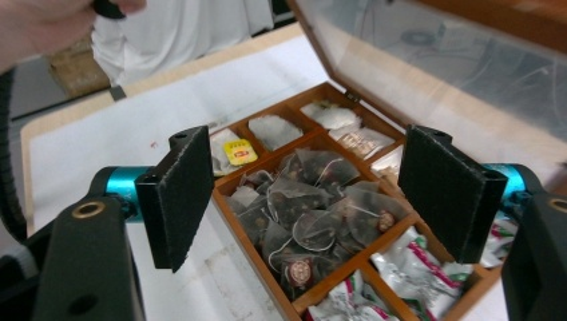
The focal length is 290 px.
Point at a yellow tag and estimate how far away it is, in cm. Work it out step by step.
Position in the image: (241, 154)
Edges: (227, 157), (250, 147)
Apparent span = √((250 - 227)² + (157 - 147)²) = 25 px
Real span ≈ 2.6 cm
Depth = focal length × real span / apparent span = 290 × 2.6 / 25 = 30.2 cm
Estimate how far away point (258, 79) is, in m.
0.470
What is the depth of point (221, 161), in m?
0.286
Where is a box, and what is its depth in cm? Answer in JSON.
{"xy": [351, 44], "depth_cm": 24.2}
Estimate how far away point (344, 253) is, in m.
0.221
